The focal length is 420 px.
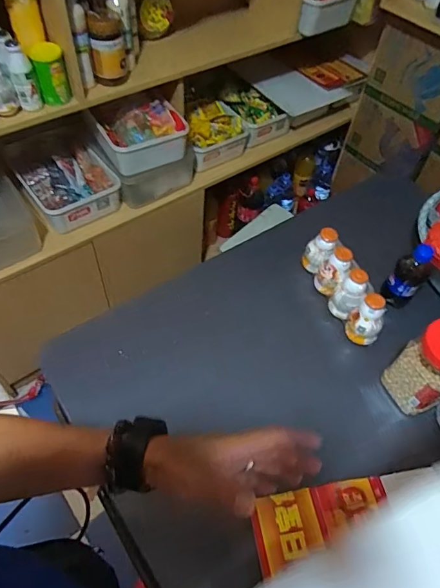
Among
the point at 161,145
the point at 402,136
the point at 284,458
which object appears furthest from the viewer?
the point at 402,136

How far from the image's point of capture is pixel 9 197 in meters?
1.096

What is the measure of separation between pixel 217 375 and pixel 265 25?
3.518 ft

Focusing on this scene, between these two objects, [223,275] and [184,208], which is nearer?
[223,275]

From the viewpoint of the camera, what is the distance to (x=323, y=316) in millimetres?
848

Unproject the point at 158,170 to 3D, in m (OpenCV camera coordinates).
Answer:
(-0.173, -0.346, 1.182)

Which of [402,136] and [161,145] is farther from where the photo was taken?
[402,136]

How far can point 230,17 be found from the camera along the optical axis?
1318 millimetres

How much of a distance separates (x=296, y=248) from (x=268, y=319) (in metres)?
0.189

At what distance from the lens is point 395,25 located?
131.1 centimetres

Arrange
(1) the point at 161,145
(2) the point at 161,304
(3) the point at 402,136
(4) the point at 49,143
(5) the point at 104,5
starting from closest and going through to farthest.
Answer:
(2) the point at 161,304 → (5) the point at 104,5 → (1) the point at 161,145 → (4) the point at 49,143 → (3) the point at 402,136

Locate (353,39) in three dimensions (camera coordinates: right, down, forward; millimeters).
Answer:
(462, -875, 1459)

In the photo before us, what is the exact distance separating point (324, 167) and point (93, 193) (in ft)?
3.471

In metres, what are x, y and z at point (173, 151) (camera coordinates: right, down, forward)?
(-0.127, -0.390, 1.158)

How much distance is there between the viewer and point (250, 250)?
880 mm

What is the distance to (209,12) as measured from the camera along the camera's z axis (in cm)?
136.7

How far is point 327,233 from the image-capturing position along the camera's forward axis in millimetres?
822

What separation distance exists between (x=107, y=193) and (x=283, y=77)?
0.799 meters

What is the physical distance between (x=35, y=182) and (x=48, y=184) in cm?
3.3

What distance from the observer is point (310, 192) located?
186.1 cm

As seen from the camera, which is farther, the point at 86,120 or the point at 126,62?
the point at 86,120

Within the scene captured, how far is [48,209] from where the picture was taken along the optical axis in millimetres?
1128

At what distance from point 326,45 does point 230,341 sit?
115.7 centimetres
